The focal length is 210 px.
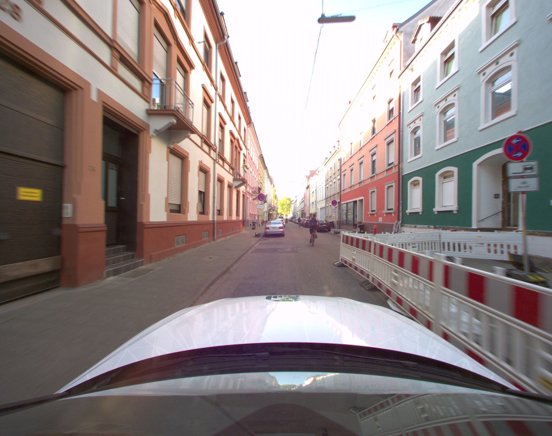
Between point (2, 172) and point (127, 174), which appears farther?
point (127, 174)

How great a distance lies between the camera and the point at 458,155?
30.8 ft

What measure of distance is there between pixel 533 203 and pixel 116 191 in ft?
41.6

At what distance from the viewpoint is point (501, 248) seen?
24.7ft

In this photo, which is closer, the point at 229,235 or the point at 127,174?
the point at 127,174

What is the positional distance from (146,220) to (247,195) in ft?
55.2

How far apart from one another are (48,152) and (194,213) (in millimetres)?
5740

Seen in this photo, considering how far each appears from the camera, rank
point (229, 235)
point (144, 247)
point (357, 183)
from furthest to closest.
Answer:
point (357, 183) > point (229, 235) > point (144, 247)

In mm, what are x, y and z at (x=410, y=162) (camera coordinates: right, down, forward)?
(8173, -3358, 12966)

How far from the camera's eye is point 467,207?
29.2 ft

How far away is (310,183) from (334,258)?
52374 millimetres

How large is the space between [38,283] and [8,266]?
613mm

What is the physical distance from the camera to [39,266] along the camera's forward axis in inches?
138

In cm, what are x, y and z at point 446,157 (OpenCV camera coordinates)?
(811, -286, 1008)

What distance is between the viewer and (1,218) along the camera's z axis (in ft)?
10.2

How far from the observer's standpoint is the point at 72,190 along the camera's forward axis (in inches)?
158

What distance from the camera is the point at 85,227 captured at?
4.12 metres

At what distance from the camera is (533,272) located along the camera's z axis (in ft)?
18.7

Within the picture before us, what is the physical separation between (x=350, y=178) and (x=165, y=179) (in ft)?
70.7

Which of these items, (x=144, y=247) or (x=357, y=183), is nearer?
(x=144, y=247)

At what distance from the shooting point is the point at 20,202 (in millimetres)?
3322

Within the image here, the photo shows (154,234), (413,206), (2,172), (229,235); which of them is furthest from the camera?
(229,235)

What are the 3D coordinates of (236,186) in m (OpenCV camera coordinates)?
(-3.66, -2.51, 17.51)
